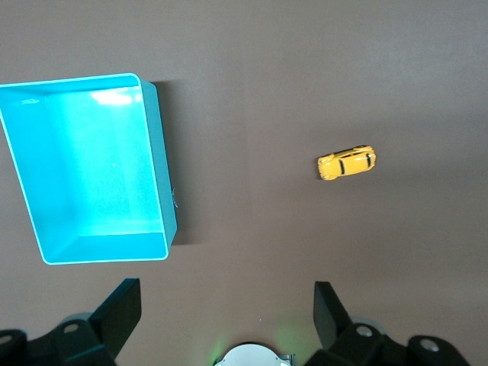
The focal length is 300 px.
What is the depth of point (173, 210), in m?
0.608
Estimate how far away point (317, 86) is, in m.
0.541
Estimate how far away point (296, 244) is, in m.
0.627
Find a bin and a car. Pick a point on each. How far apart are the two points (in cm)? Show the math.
Bin: pixel (160, 168), depth ≈ 54.0 cm
Car: pixel (348, 162), depth ≈ 54.0 cm
Offset in the image plane ≈ 34.3 cm
Depth offset = 54.0 - 54.0 = 0.0 cm
Total distance = √(offset in the image plane² + depth offset²) = √(34.3² + 0.0²) = 34.3 cm
